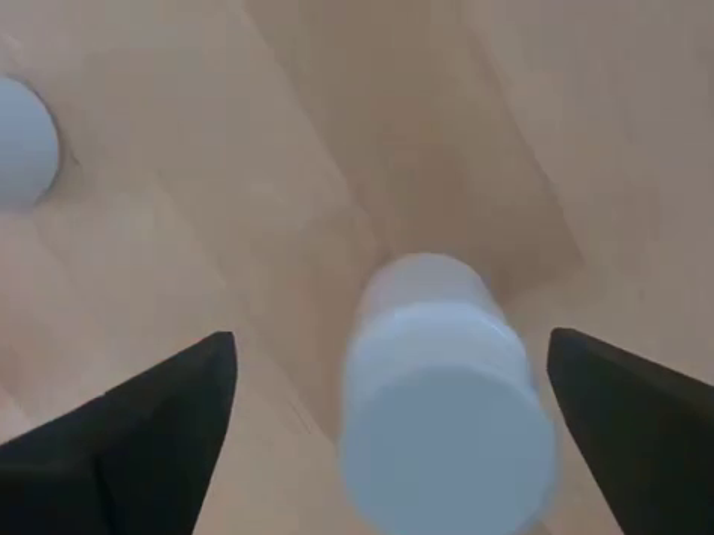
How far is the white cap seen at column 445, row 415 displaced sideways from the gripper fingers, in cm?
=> Right: 0.5 centimeters
